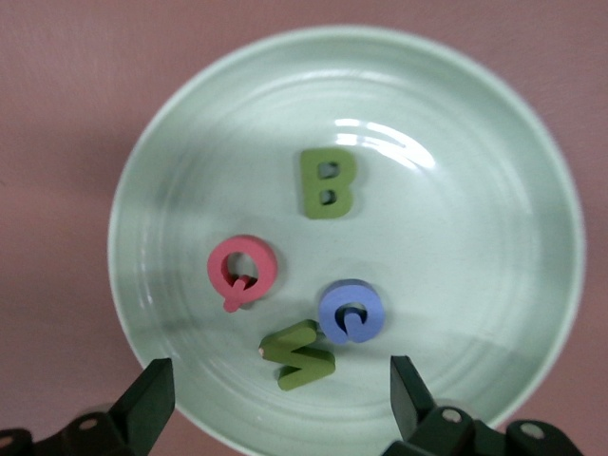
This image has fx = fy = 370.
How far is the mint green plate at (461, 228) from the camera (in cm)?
15.1
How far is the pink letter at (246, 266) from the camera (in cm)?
18.2
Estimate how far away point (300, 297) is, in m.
0.182
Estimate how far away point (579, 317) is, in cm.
17.5
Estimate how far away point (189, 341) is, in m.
0.182
